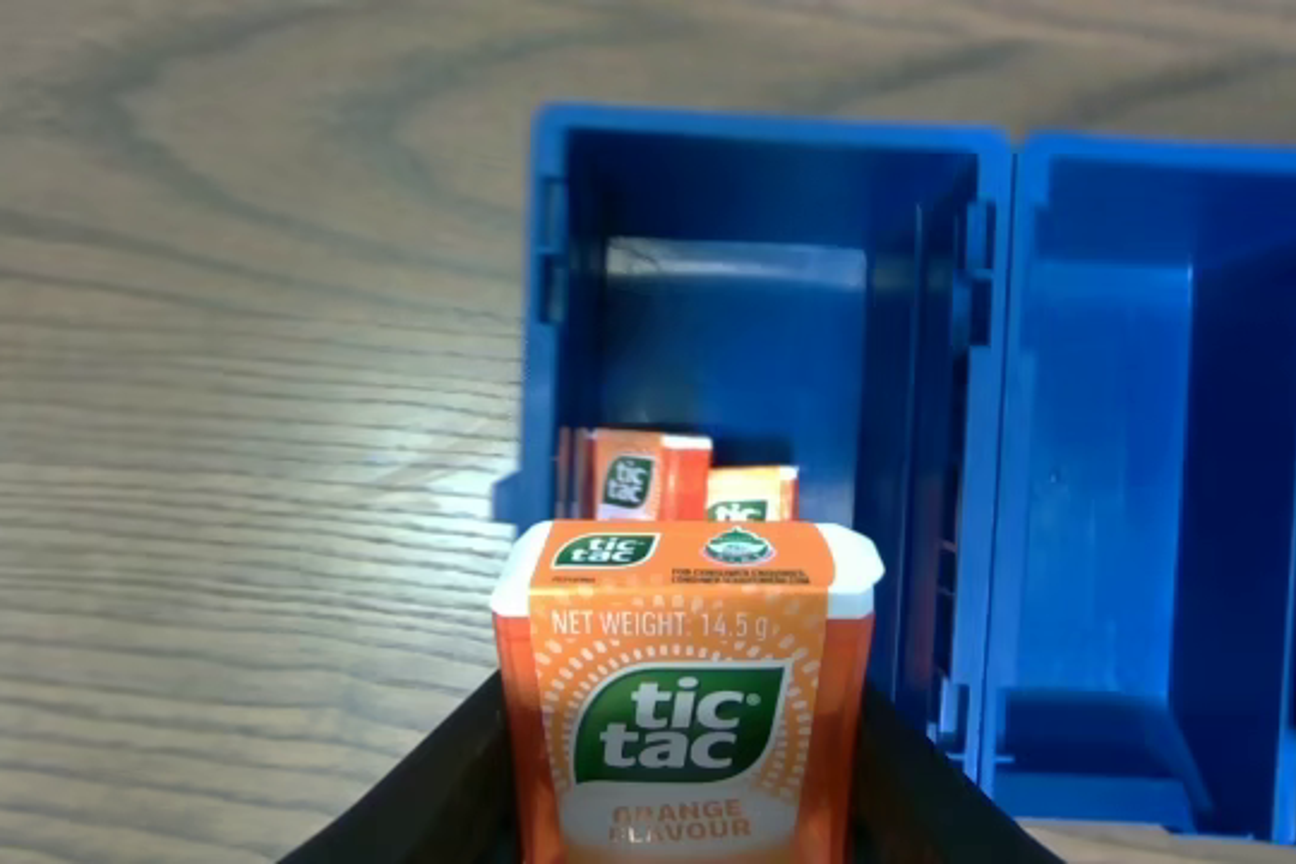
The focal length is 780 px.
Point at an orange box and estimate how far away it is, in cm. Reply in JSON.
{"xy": [680, 625], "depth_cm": 7.1}
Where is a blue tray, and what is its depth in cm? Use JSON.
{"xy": [1081, 346], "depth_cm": 23.7}
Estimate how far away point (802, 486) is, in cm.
23.9
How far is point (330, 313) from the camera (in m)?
0.243
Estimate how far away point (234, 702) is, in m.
0.243
